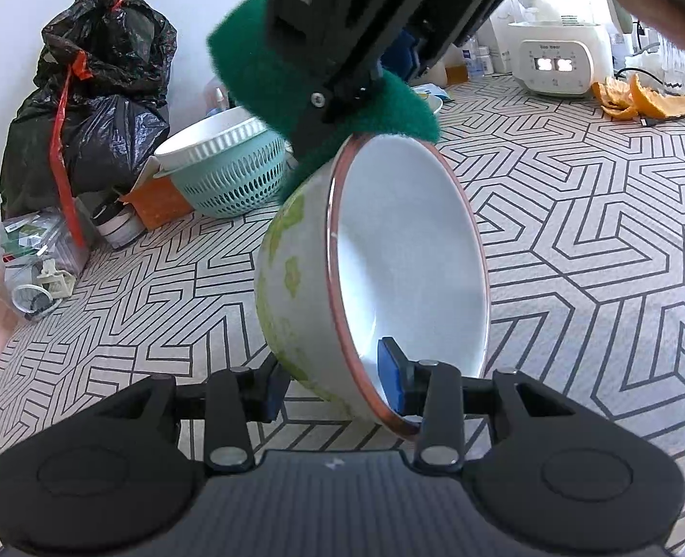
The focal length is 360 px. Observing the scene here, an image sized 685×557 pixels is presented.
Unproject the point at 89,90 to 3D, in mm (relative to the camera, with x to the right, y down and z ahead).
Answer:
(-362, -267, 370)

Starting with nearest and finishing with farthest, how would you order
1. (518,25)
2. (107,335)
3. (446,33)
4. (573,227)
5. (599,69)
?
(446,33), (573,227), (107,335), (599,69), (518,25)

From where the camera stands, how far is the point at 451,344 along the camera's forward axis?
0.143 metres

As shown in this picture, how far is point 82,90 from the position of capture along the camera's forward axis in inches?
14.36

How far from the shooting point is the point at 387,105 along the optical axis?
0.103 m

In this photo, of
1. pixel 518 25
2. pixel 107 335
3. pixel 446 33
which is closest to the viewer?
pixel 446 33

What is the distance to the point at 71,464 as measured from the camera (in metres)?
0.046

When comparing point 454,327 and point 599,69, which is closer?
point 454,327

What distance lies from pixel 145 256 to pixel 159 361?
206 mm

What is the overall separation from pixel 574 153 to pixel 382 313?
267 mm

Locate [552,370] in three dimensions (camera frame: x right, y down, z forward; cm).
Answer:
(9.4, 4.2, 13.8)

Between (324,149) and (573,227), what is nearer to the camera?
(324,149)

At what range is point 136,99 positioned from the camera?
40.1cm

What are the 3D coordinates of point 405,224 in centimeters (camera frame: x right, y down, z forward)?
(2.5, -2.2, 14.0)

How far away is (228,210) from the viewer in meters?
0.350

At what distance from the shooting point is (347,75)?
0.282ft

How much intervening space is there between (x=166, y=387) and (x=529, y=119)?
438mm

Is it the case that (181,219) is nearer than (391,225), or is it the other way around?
(391,225)

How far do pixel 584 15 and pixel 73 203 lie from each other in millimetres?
799

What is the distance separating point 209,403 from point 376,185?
0.304ft

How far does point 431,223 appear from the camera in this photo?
0.465 feet

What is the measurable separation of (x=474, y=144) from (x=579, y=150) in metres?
0.113

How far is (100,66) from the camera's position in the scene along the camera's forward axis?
35.9 cm
